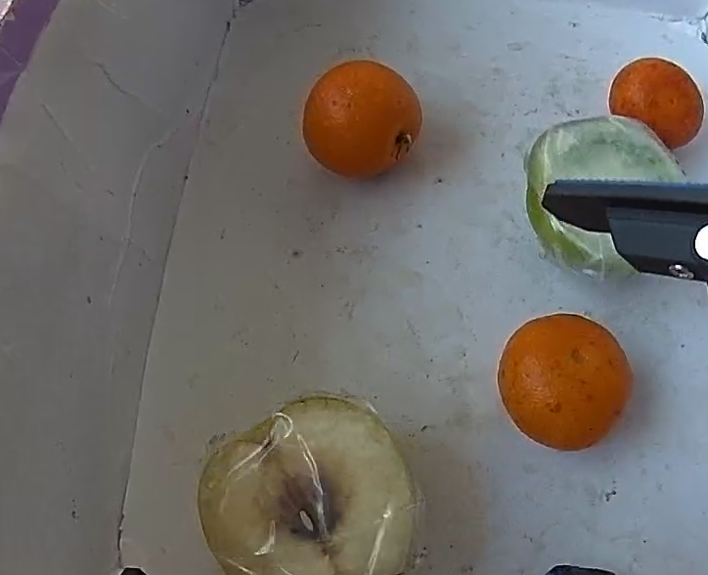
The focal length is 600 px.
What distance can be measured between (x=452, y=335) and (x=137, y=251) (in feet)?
0.38

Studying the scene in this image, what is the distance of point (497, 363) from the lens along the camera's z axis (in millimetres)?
199

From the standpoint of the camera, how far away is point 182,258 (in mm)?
229

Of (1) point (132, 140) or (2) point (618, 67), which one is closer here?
(1) point (132, 140)

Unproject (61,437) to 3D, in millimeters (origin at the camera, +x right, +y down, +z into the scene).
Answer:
(-87, 41, 158)

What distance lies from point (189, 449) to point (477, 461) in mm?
99

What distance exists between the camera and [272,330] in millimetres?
213

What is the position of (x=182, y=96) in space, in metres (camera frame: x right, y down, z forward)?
(-0.070, -0.083, 0.239)

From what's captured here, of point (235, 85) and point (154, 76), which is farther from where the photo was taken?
point (235, 85)

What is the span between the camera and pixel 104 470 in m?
0.18

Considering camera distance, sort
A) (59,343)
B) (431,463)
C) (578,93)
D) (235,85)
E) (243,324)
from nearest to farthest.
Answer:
(59,343), (431,463), (243,324), (578,93), (235,85)

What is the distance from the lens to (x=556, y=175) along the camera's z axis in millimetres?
187

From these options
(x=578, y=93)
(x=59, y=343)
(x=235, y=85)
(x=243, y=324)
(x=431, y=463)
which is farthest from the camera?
(x=235, y=85)

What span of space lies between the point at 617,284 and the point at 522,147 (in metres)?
0.07

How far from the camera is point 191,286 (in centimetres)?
22.4

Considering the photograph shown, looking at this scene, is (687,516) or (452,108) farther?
(452,108)

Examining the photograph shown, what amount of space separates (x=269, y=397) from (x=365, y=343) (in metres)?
0.04

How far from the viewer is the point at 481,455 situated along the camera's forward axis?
187 millimetres

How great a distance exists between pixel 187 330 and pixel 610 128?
16.7 centimetres

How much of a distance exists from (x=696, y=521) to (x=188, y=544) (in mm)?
176

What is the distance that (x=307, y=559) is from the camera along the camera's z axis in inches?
5.90

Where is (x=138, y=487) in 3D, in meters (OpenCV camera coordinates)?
(-0.077, 0.068, 0.195)

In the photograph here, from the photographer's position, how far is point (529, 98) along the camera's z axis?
24.3 centimetres
